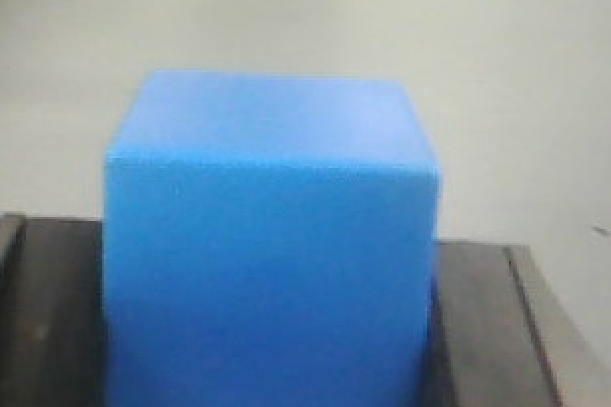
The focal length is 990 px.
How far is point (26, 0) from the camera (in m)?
3.15
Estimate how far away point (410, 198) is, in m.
0.10
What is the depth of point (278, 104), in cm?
10.9
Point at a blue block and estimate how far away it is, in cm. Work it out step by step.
Location: (272, 202)
Edge pixels: (104, 256), (433, 273)
Apparent size = √((433 - 104)² + (273 - 256)²) = 329 px
Real size ≈ 3.3 cm
Distance from the camera = focal length × real size / apparent size = 990 × 3.3 / 329 = 9.9 cm
